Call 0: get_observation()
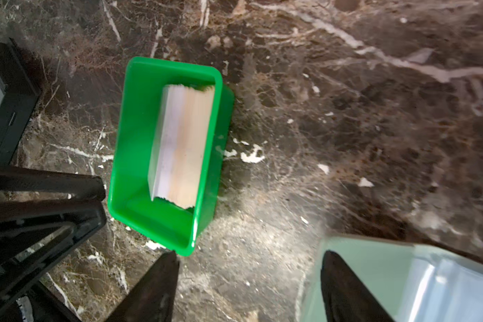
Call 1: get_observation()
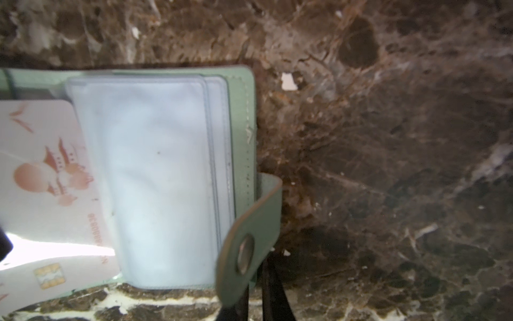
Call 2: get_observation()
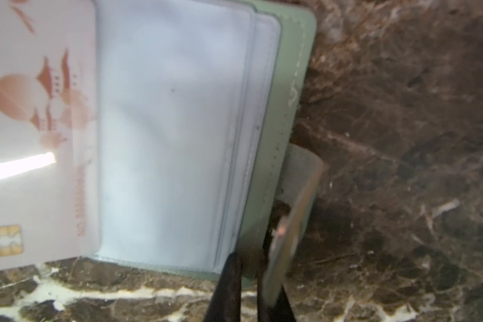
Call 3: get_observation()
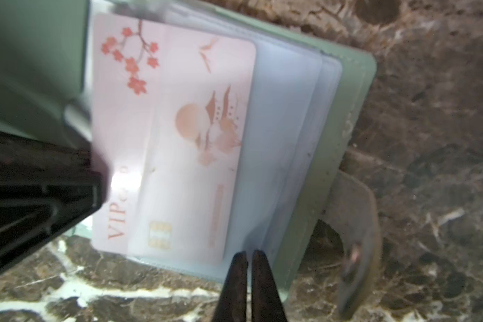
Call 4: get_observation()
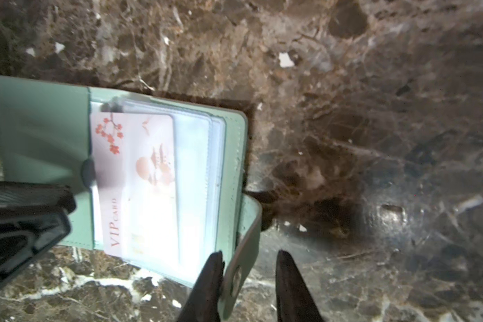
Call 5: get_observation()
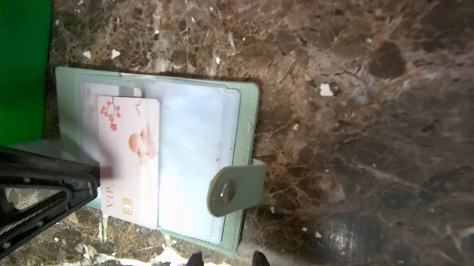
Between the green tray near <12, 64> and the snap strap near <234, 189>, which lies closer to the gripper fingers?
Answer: The snap strap.
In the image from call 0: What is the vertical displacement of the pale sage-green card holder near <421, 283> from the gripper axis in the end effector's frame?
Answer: Down by 5.3 cm.
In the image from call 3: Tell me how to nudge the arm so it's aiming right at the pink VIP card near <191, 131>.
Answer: Left by 1.9 cm and up by 4.9 cm.
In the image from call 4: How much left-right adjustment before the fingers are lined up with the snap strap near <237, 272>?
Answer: Left by 0.3 cm.
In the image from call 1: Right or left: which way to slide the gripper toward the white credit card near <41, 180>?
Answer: Left.
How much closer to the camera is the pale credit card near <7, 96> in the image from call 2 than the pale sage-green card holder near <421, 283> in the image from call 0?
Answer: 7.1 cm.
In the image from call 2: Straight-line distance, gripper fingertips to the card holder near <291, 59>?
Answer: 7.6 cm.
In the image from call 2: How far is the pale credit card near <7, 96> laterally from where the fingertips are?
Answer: Left by 7.1 cm.
